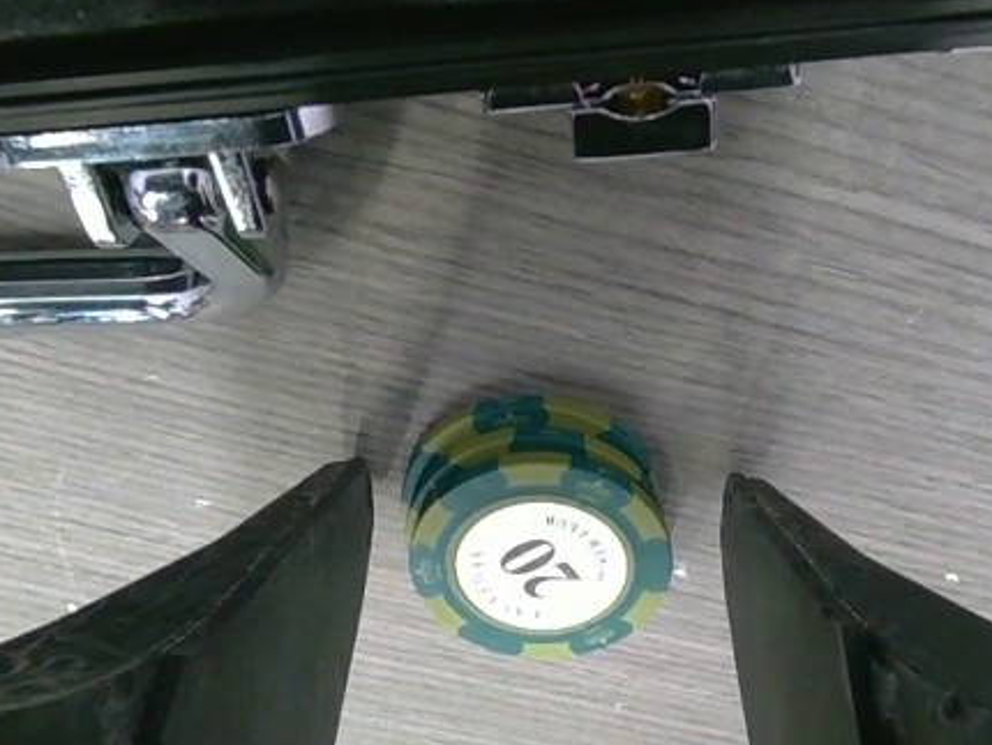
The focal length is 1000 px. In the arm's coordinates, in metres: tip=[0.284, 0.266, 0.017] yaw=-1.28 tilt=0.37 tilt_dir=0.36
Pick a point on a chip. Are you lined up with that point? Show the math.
Chip: pixel (543, 563)
Spot straight below the gripper: (539, 494)
Offset right in the picture ≈ 0.001 m
Offset up in the picture ≈ -0.006 m
Picture right, in the arm's axes = (cos(yaw), sin(yaw)) = (cos(-1.28), sin(-1.28)) = (0.287, -0.958)
Picture up, in the arm's axes = (-sin(yaw), cos(yaw)) = (0.958, 0.287)
Move = offset right × picture right + offset up × picture up = 0.001 × (0.287, -0.958) + (-0.006) × (0.958, 0.287) = (-0.005, -0.003) m
New position = tip + move = (0.284, 0.266) + (-0.005, -0.003) = (0.279, 0.263) m
Distance to move = √((-0.005)² + (-0.003)²) = 0.006 m
Lined up (within 0.02 m)? 0.006 < 0.02, so yes
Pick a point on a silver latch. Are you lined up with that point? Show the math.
Silver latch: pixel (637, 118)
Spot straight below the gripper: (539, 494)
Offset right in the picture ≈ 0.011 m
Offset up in the picture ≈ 0.065 m
Picture right, in the arm's axes = (cos(yaw), sin(yaw)) = (cos(-1.28), sin(-1.28)) = (0.287, -0.958)
Picture up, in the arm's axes = (-sin(yaw), cos(yaw)) = (0.958, 0.287)
Move = offset right × picture right + offset up × picture up = 0.011 × (0.287, -0.958) + 0.065 × (0.958, 0.287) = (0.065, 0.008) m
New position = tip + move = (0.284, 0.266) + (0.065, 0.008) = (0.349, 0.274) m
Distance to move = √(0.065² + 0.008²) = 0.065 m
Lined up (within 0.02 m)? 0.065 ≥ 0.02, so no
